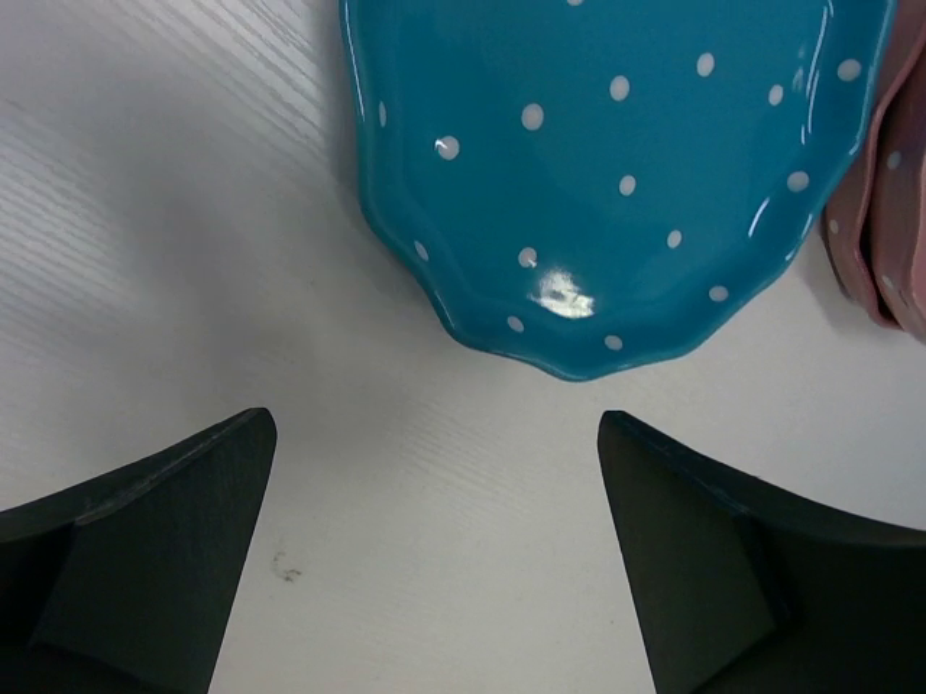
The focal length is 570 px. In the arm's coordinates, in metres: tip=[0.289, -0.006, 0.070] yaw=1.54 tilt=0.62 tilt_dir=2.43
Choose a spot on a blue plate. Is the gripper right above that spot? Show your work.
Blue plate: at (622, 159)
Going straight down, the gripper lands at: (375, 345)
Offset right in the picture ≈ 0.087 m
Offset up in the picture ≈ 0.060 m
Picture right, in the arm's axes = (cos(yaw), sin(yaw)) = (cos(1.54), sin(1.54)) = (0.031, 1.000)
Picture up, in the arm's axes = (-sin(yaw), cos(yaw)) = (-1.000, 0.031)
Move = offset right * picture right + offset up * picture up = 0.087 * (0.031, 1.000) + 0.060 * (-1.000, 0.031) = (-0.057, 0.089) m
New position = tip + move = (0.289, -0.006) + (-0.057, 0.089) = (0.232, 0.083) m
Length of the move = sqrt((-0.057)^2 + 0.089^2) = 0.106 m
Lined up (within 0.02 m)? 0.106 >= 0.02, so no
